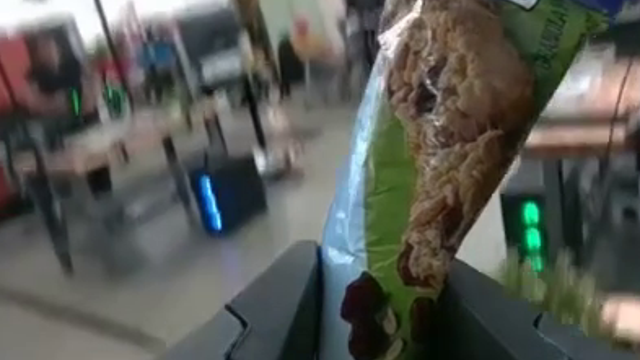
> So how far away from us is the spot at pixel <256, 87> in this picture?
The spot at pixel <256, 87> sits about 4.05 m away.
> I'd like to know how much farther the spot at pixel <131, 267> is than the spot at pixel <186, 311> from where the camera is.
Depth difference is 0.49 m.
> Depth estimate for the spot at pixel <118, 266>, please.
3.20 m, roughly.
> Tell me which of the spot at pixel <495, 92> and the spot at pixel <124, 227> sits nearer to the lens.
The spot at pixel <495, 92>, it seems.
> Give me the direct distance from the spot at pixel <256, 87> to the spot at pixel <118, 266>.
Best guess: 1.67 m.
